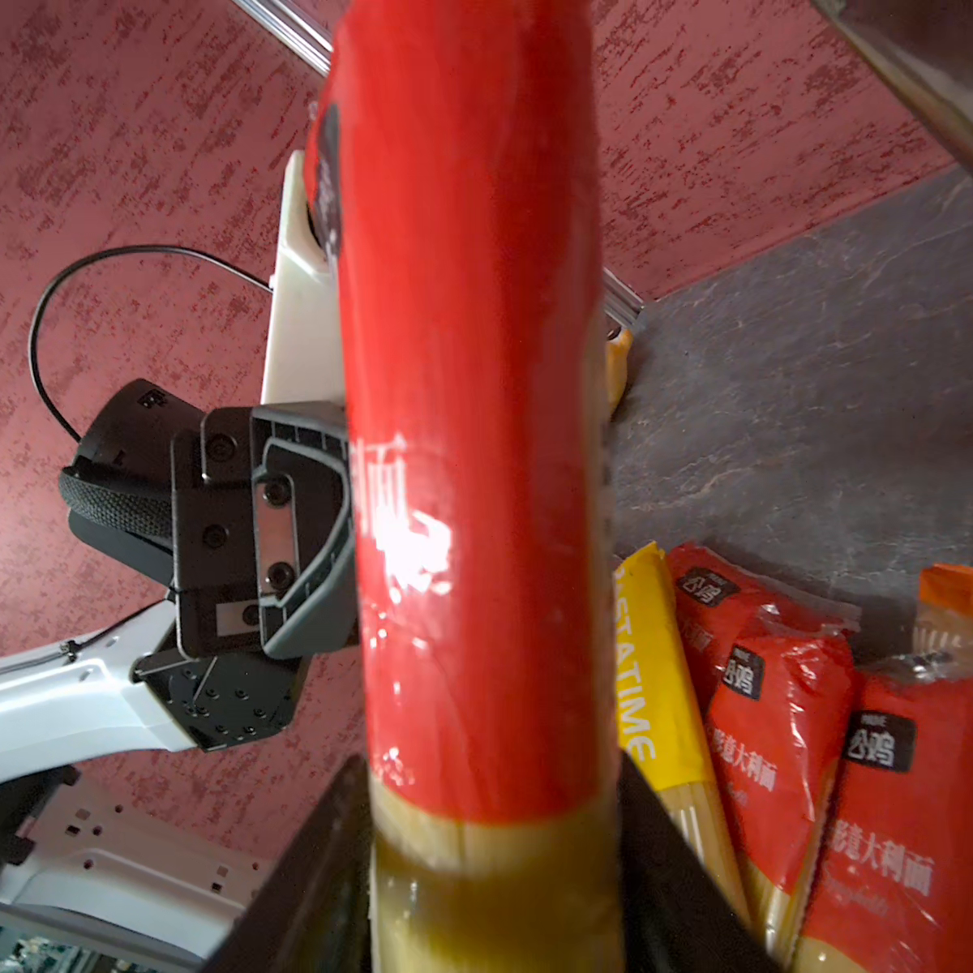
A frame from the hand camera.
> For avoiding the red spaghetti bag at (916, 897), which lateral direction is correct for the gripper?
left
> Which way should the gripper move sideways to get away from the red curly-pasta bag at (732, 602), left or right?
left
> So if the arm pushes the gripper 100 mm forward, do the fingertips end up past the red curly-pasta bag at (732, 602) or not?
no
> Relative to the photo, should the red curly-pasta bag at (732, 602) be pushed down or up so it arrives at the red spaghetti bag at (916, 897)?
down
